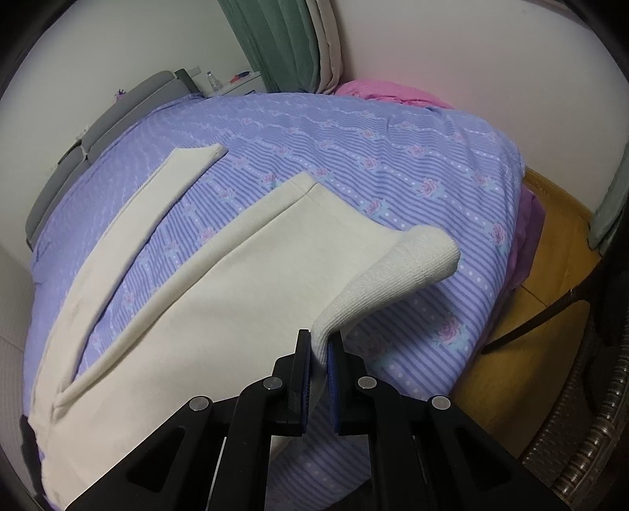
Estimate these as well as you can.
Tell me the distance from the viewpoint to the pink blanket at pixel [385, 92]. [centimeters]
94.0
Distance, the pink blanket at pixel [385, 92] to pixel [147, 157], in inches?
43.6
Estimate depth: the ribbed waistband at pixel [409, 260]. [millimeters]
109
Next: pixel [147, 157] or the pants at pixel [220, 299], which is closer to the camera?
pants at pixel [220, 299]
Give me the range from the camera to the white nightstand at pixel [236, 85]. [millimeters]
1501
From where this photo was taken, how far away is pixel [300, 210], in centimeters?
24.1
